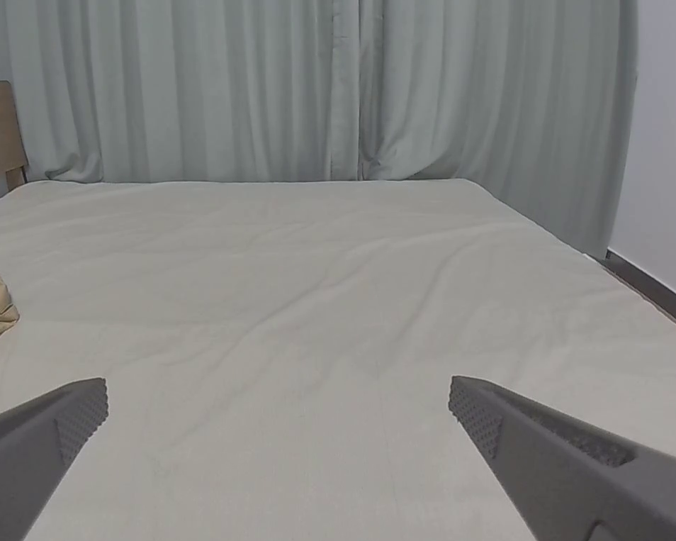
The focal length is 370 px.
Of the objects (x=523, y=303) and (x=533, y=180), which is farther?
(x=533, y=180)

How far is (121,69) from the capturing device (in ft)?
3.788

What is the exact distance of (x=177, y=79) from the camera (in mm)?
1211

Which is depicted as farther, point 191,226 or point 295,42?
point 295,42

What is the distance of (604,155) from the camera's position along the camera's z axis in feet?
4.777

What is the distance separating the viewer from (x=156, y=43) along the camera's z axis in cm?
111.0

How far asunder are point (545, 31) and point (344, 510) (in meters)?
1.668

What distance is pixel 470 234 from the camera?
3.222ft

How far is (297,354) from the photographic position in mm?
536

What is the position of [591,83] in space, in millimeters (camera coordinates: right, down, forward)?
(1126, -736, 1308)

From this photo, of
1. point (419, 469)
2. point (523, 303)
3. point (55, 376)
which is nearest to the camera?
point (419, 469)

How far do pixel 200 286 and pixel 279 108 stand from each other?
3.029 feet

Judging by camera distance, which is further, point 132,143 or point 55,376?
point 132,143

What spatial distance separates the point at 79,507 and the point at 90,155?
147.7 centimetres

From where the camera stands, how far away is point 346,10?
3.650 ft

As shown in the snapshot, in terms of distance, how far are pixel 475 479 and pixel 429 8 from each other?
1.420m

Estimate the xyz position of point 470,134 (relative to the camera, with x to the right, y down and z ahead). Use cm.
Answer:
(55.8, -53.3, 141.5)

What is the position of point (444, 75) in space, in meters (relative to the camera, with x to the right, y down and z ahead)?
(0.432, -0.724, 1.275)

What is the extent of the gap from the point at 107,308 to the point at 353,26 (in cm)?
120.0

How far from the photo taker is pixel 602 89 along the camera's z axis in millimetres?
1321

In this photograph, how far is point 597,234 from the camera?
164.7cm

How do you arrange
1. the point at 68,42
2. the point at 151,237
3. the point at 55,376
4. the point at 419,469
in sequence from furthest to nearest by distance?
the point at 68,42 > the point at 151,237 > the point at 55,376 > the point at 419,469

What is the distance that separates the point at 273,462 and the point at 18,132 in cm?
168.9
